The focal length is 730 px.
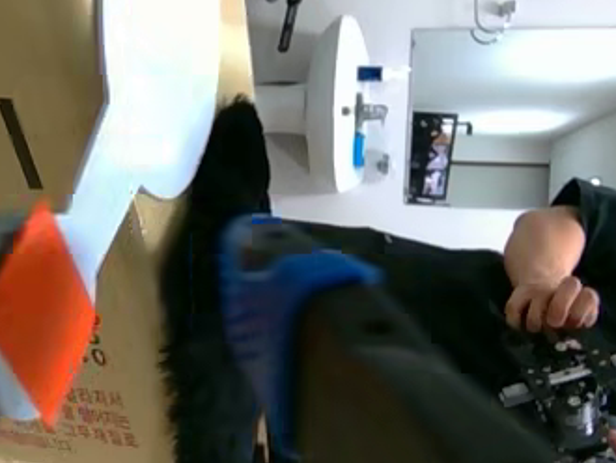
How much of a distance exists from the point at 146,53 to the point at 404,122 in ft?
8.247

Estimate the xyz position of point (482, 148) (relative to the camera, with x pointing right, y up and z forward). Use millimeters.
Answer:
(631, 307, 2794)

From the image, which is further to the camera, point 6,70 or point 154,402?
point 154,402

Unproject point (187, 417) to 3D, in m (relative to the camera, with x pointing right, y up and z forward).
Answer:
(-0.028, -0.044, 0.170)

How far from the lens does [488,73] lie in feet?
8.684

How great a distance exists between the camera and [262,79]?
2.633 meters

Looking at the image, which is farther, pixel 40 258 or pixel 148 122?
pixel 148 122

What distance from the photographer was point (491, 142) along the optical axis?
2786 millimetres

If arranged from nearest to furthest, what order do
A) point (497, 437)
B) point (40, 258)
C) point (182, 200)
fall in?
point (497, 437) → point (40, 258) → point (182, 200)

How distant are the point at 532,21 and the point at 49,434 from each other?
249.5 cm

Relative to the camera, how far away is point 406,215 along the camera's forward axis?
2.652 meters

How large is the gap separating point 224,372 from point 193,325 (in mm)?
21

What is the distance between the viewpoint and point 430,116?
279.5 centimetres

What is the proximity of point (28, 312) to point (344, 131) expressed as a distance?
231.0cm

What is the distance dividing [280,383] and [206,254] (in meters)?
0.073

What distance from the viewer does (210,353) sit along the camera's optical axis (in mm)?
168

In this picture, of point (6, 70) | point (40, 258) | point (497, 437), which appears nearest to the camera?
point (497, 437)

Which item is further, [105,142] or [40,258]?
[105,142]

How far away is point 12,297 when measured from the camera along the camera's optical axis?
0.086m

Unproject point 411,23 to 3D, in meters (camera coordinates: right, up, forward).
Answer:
(0.347, 0.712, 2.554)

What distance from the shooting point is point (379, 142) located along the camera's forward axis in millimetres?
2605

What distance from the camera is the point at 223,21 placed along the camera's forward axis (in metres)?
0.183
